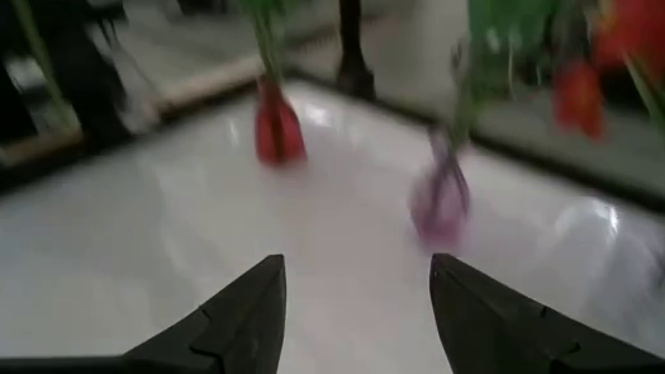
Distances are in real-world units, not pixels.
pixel (120, 169) to pixel (390, 66) dist = 2.488 meters
measured distance pixel (590, 313) to pixel (395, 351) = 0.174 meters
pixel (115, 118) depth estimate = 0.623 meters
sensor-to-pixel (390, 66) distance = 2.812 meters
lens-to-pixel (29, 180) distance = 0.540 meters
pixel (120, 169) camera depth = 0.555 meters
